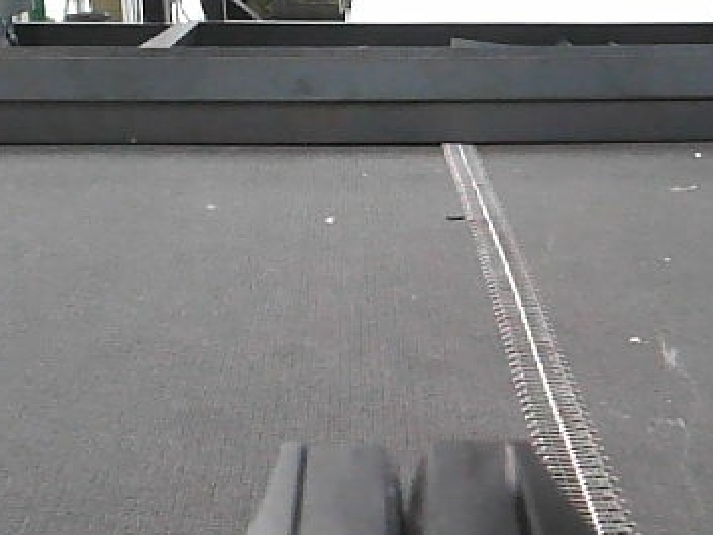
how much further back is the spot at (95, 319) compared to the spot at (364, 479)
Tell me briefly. Around 46.7cm, I think.
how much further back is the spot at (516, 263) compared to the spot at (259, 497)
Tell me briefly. Around 23.1cm, I think.
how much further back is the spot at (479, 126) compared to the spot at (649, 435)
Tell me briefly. Around 46.7cm, I think.
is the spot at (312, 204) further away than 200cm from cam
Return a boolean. False
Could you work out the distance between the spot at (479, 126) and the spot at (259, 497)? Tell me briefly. About 57.4cm apart.
